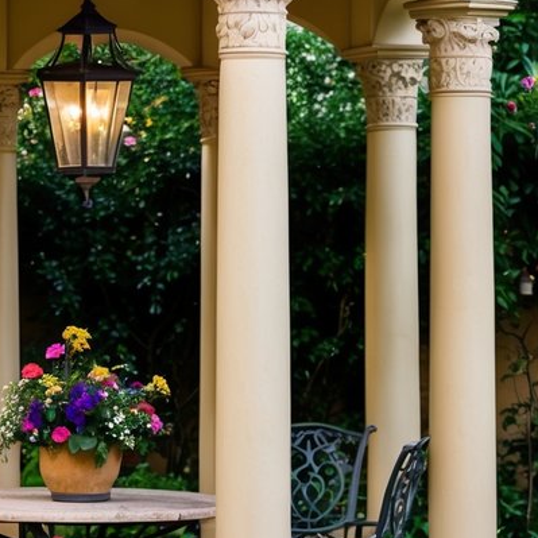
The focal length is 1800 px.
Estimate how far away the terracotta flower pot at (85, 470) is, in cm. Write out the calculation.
Edges: (38, 468), (120, 471)
Real size ~ 38.0 cm
Size in the image = sqrt((120 - 38)**2 + (471 - 468)**2) = 82 px
Depth = focal length * real size / size in the image = 1800 * 38.0 / 82 = 834.1 cm
